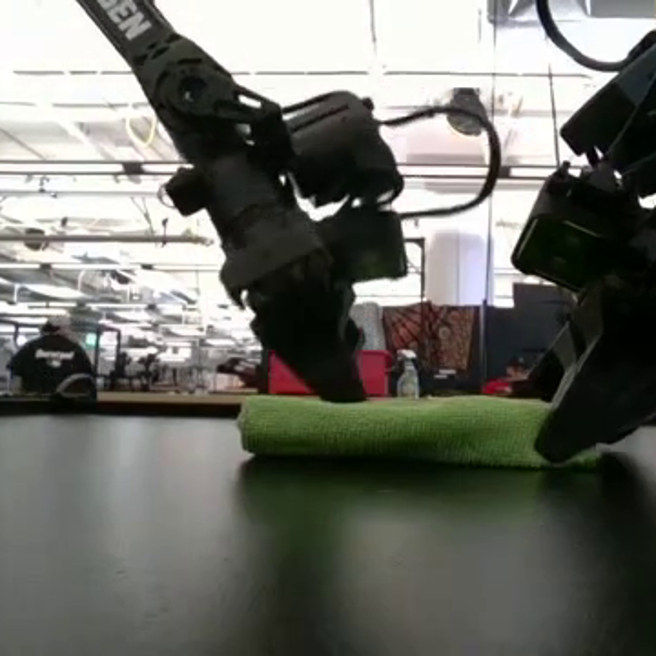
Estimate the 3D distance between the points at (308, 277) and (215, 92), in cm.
15.1
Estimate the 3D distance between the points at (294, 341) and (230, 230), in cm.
9.8
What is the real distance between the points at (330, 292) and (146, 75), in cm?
20.4
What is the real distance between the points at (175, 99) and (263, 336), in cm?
17.3
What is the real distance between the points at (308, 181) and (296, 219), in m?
0.109
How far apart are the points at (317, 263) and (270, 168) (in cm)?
11.0
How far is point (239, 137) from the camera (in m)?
0.432
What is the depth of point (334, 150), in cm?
40.2
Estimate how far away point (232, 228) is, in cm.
38.5
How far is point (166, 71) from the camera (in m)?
0.394
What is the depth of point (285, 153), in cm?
41.0
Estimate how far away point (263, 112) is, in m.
0.389
